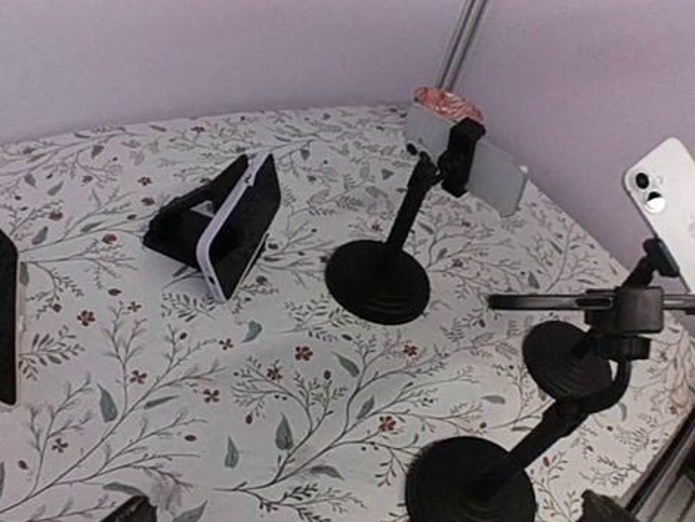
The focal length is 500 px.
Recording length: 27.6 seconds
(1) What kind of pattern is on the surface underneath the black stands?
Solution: A floral pattern with leaves and branches
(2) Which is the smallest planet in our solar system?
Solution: Mercury is the smallest planet in our solar system.
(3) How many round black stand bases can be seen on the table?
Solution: There are three round black bases.
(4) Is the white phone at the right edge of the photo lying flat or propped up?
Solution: It is propped up.
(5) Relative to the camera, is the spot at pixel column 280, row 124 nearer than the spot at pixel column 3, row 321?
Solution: no
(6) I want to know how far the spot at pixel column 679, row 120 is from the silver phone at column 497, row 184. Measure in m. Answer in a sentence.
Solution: The real-world distance between the spot at pixel column 679, row 120 and the silver phone at column 497, row 184 is approximately 0.400 metres.
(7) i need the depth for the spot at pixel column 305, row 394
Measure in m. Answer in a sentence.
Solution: The spot at pixel column 305, row 394 is at a depth of 0.410 metres.
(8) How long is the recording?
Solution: 27.6 seconds
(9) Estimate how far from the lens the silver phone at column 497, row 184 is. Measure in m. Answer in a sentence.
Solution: The silver phone at column 497, row 184 has a depth from the camera of 0.478 metres.
